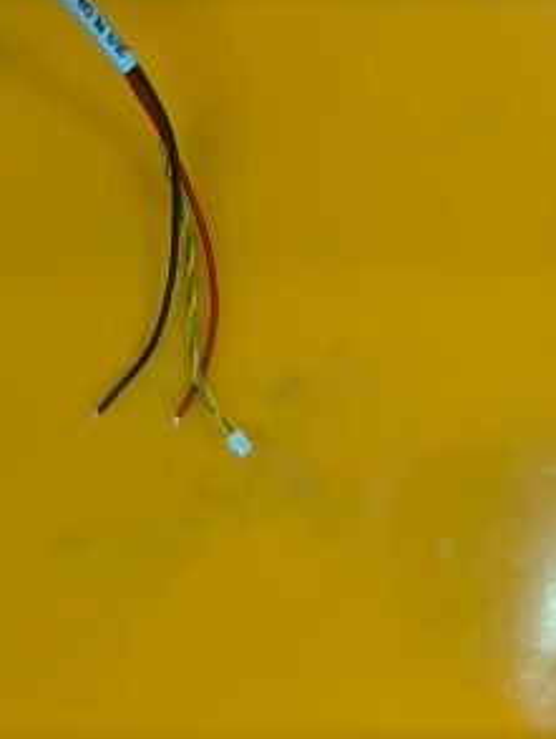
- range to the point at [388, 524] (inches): 10.9
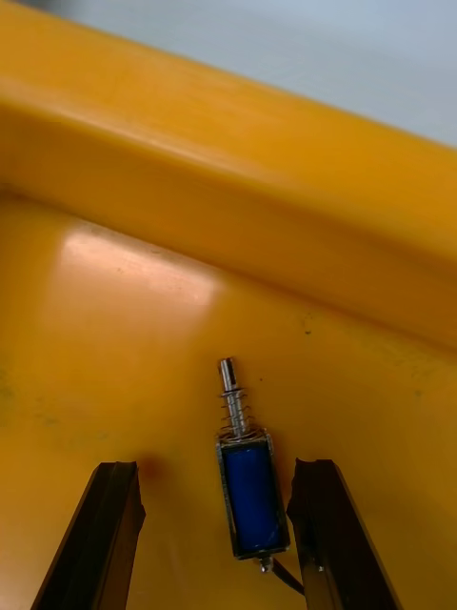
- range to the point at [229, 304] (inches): 4.6
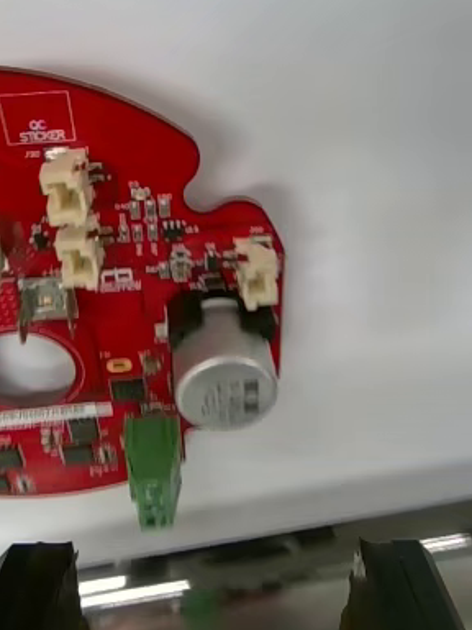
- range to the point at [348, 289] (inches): 4.8
